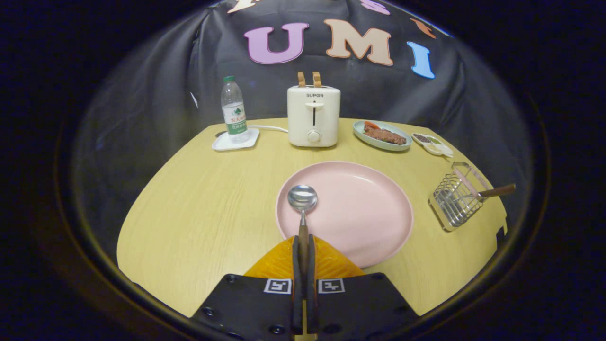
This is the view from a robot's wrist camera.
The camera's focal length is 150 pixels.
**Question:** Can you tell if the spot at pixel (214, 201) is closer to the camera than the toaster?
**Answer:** yes

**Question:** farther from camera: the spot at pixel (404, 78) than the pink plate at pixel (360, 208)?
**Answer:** yes

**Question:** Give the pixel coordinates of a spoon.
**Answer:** (302, 204)

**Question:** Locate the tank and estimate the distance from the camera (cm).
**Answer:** not found

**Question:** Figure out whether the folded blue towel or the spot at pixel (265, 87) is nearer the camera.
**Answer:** not visible

